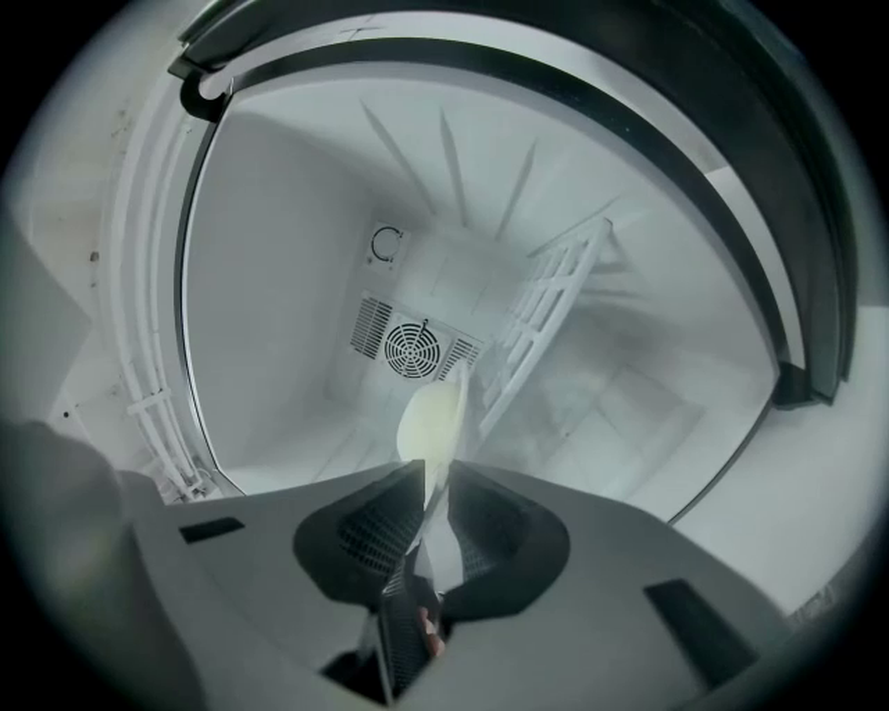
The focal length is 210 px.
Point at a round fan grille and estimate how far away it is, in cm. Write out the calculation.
Pixel: (411, 346)
Edges: (385, 351), (439, 351)
Apparent size = 439 - 385 = 54 px
Real size: about 7.9 cm
Distance from the camera = focal length * real size / apparent size = 210 * 7.9 / 54 = 30.7 cm
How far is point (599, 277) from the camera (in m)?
0.144
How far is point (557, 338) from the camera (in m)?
0.254
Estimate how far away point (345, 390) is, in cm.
33.9
